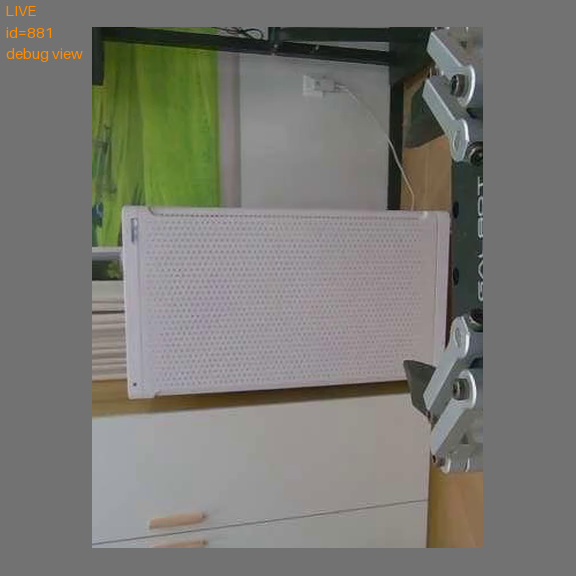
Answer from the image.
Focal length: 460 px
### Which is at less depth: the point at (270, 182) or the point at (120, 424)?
The point at (120, 424)

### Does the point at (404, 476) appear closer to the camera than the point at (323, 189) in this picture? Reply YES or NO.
YES

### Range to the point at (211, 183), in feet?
5.9 feet

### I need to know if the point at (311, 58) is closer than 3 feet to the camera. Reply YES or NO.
NO

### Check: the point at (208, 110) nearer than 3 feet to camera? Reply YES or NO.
NO

